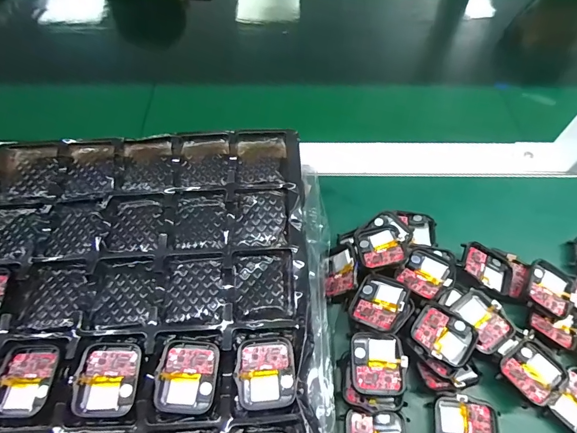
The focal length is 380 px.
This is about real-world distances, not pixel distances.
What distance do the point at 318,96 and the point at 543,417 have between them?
0.487 m

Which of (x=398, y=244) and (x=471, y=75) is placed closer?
(x=398, y=244)

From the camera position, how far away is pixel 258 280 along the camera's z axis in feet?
0.895

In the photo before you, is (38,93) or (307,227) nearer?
(307,227)

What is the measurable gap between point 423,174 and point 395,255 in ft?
0.439

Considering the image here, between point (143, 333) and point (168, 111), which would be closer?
point (143, 333)

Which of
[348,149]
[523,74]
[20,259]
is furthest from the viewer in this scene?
[523,74]

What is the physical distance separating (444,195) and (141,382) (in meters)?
0.311

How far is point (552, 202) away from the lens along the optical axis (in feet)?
1.192

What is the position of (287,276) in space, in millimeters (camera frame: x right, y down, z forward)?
(-1, 43, 270)

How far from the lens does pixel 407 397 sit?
27.6 cm

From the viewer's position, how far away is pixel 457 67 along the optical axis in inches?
46.22

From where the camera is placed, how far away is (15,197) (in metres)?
0.309

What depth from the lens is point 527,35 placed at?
1107 mm

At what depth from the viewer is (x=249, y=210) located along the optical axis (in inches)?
11.73

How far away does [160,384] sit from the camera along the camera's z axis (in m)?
0.233

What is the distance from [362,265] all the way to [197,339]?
13.5 centimetres

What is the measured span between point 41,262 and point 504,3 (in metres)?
1.297

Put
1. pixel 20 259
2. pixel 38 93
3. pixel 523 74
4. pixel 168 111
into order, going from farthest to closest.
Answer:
pixel 523 74, pixel 38 93, pixel 168 111, pixel 20 259

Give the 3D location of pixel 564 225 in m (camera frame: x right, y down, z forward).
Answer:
(0.257, 0.008, 0.347)

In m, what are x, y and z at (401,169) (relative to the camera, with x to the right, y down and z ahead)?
(0.118, -0.048, 0.392)

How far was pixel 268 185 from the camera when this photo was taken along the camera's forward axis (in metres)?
0.306

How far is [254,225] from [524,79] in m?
1.232
